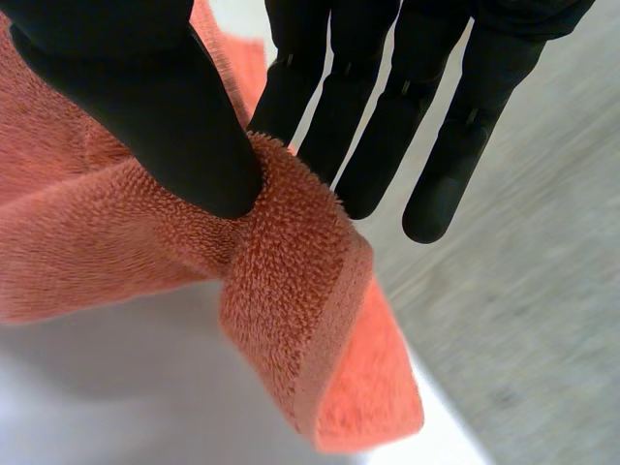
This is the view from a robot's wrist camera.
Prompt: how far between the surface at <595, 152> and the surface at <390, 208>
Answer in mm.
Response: 299

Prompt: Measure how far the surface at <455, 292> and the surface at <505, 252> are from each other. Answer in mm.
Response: 92

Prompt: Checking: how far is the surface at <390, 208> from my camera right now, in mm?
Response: 675

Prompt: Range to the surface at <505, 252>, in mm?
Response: 550

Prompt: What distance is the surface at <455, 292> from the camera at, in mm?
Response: 579

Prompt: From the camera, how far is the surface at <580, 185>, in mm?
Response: 511

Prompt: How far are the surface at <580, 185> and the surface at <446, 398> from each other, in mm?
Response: 351

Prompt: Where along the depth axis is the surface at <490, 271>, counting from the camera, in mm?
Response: 556

